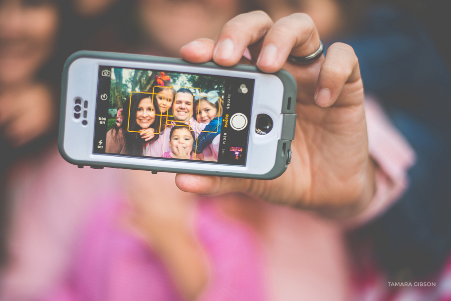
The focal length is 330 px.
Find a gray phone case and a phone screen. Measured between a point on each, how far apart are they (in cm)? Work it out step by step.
Gray phone case: at (122, 56), depth ≈ 18.7 cm
Phone screen: at (172, 115), depth ≈ 19.1 cm
Offset across the image ≈ 4.2 cm
Depth offset = 19.1 − 18.7 = 0.4 cm
Total distance = √(offset across the image² + depth offset²) = √(4.2² + 0.4²) = 4.2 cm
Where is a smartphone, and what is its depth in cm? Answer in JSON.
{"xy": [176, 115], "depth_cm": 19.1}
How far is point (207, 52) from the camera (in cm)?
18.2
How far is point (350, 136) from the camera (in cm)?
19.9
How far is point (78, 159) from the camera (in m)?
0.190
